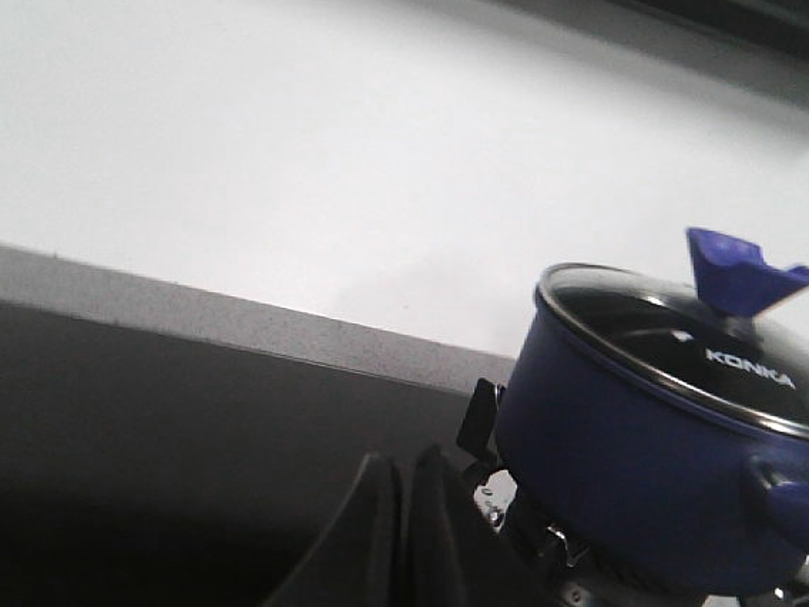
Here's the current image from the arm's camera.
Query: Poking the blue knob so it moves toward the image's vertical centre line: left or right side?
Result: Right
Query: To tow the blue knob further from the centre of the photo, which side of it should the rope be tied to, right or left?
Result: Right
